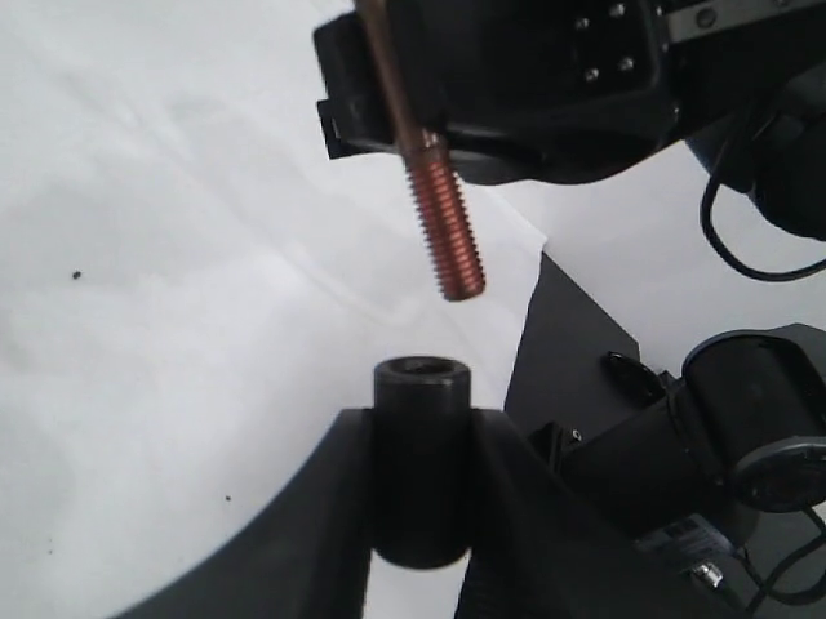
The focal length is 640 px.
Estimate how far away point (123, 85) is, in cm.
39.1
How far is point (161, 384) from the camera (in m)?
0.278
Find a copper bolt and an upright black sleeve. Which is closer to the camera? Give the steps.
Copper bolt: pixel (436, 213), depth ≈ 13.7 cm
Upright black sleeve: pixel (420, 433), depth ≈ 10.4 cm
Depths: 10.4 < 13.7
Closer: upright black sleeve
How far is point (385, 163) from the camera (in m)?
0.566
